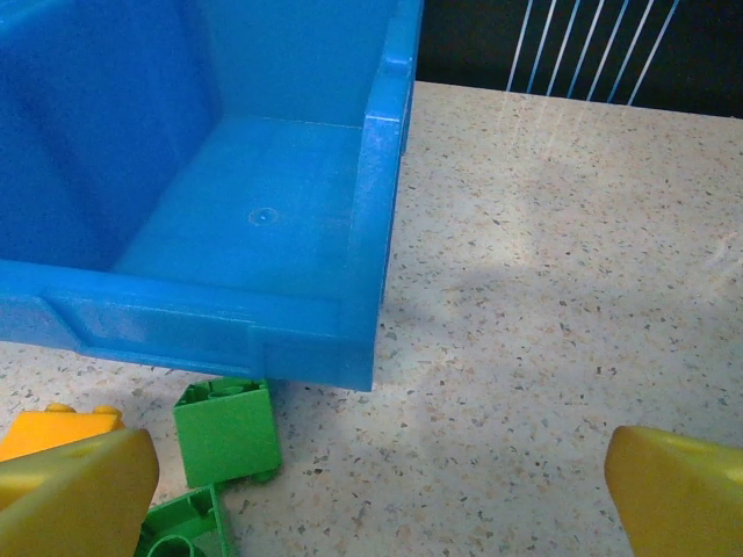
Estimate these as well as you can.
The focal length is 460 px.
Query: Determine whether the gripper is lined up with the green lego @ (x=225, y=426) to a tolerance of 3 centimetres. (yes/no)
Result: No
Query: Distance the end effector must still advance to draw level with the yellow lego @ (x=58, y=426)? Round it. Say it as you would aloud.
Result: Four centimetres
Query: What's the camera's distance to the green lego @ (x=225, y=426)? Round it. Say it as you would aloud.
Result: Fifteen centimetres
